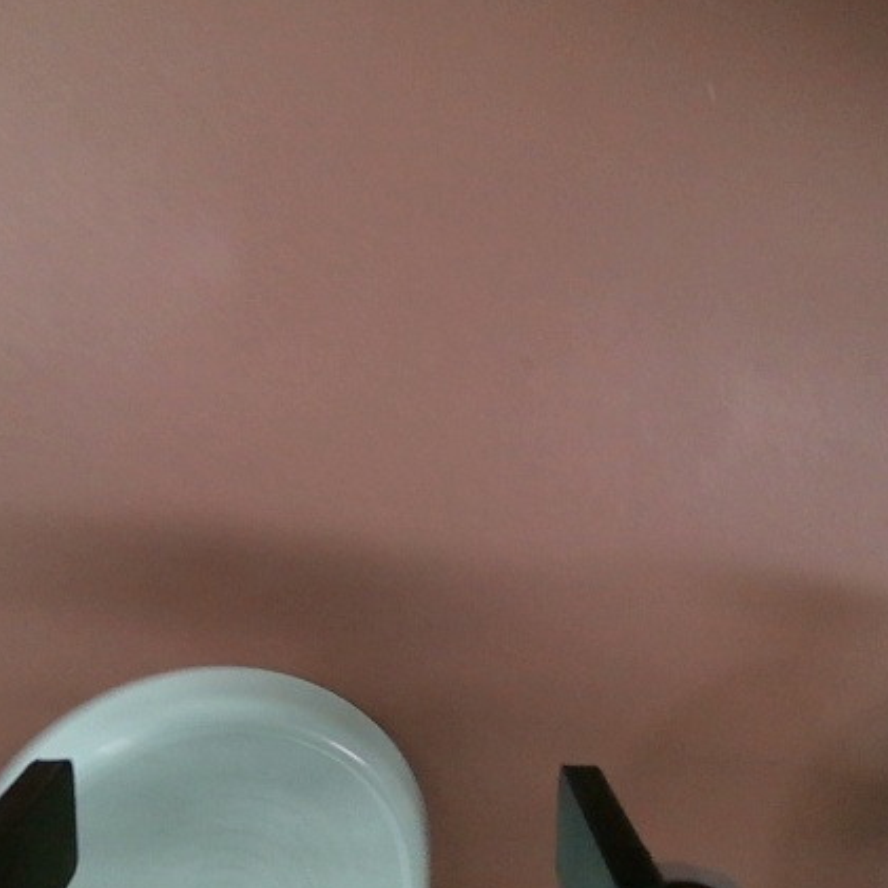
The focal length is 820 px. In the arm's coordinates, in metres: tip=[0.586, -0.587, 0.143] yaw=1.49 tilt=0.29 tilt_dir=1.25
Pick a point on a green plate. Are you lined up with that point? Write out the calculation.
Green plate: pixel (218, 834)
Where the gripper would land: (230, 583)
Gap right in the image ≈ -0.013 m
Gap up in the image ≈ -0.080 m
Image right, in the arm's axes = (cos(yaw), sin(yaw)) = (cos(1.49), sin(1.49)) = (0.081, 0.997)
Image up, in the arm's axes = (-sin(yaw), cos(yaw)) = (-0.997, 0.081)
Move = gap right · image right + gap up · image up = -0.013 · (0.081, 0.997) + (-0.080) · (-0.997, 0.081) = (0.079, -0.019) m
New position = tip + move = (0.586, -0.587) + (0.079, -0.019) = (0.665, -0.606) m
Length of the move = √(0.079² + (-0.019)²) = 0.081 m
Lined up (within 0.02 m)? 0.081 ≥ 0.02, so no
